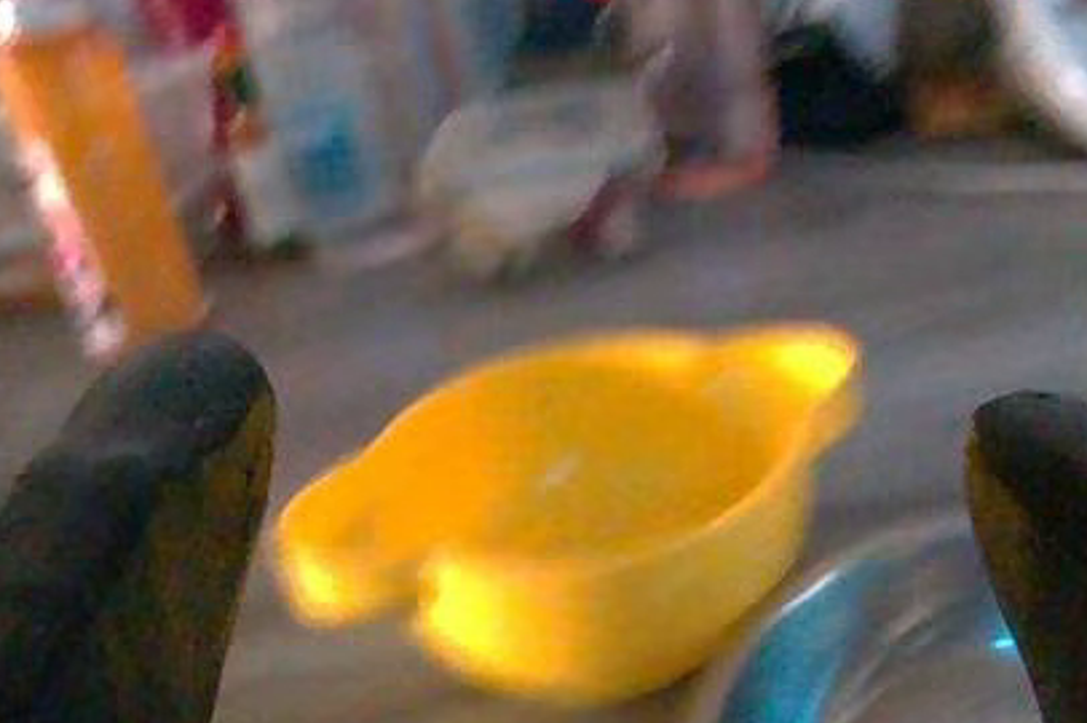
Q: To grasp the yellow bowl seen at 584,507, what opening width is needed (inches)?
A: 4.7 inches.
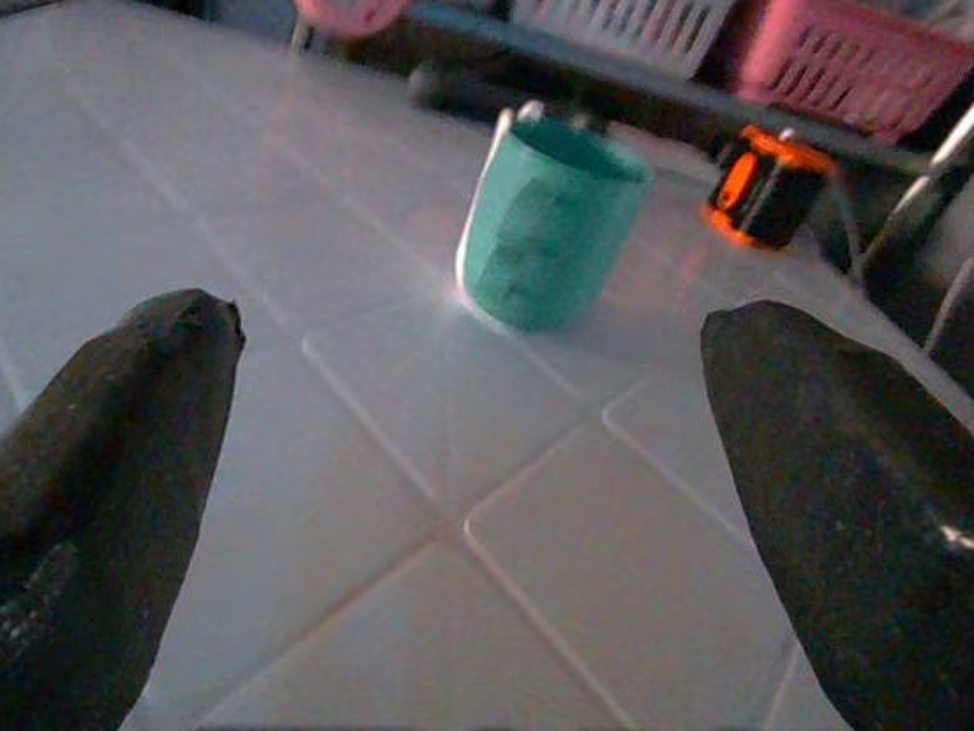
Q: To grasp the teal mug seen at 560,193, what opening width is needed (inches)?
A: 2.9 inches.
